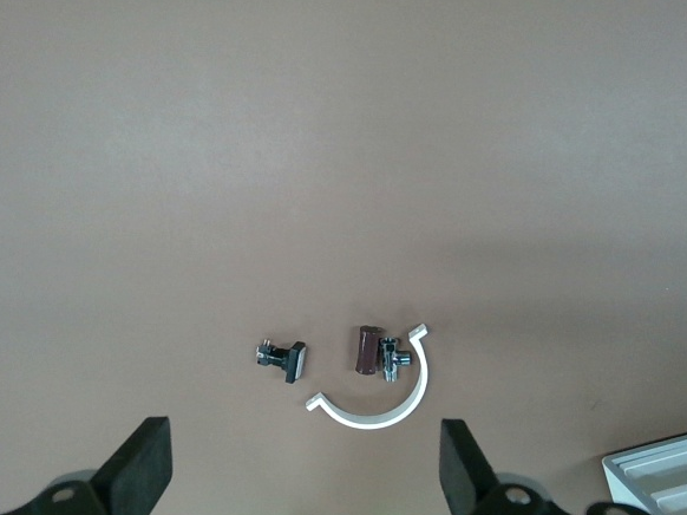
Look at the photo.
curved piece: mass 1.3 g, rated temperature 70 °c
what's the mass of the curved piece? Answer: 1.3 g
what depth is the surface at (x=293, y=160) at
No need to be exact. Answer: 0.59 metres.
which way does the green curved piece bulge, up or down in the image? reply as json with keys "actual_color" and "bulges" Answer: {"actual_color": "white", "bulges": "down, toward the lower right"}
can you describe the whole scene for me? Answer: a few small parts lie on a plain beige-grey surface, with a curved piece partly wrapping around two of them and another part off to the left. black gripper fingers reach in from the bottom, and part of a pale tray or bin shows in the bottom right corner. the rest of the surface is mostly empty.
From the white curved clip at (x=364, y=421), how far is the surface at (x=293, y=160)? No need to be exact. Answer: 0.37 metres.
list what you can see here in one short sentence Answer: a white curved piece, a dark brown cylinder-like piece, two small dark shiny connector-like parts, a pale tray or bin at the edge, and two black gripper fingers on a plain surface.
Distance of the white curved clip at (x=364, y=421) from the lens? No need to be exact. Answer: 0.63 metres.
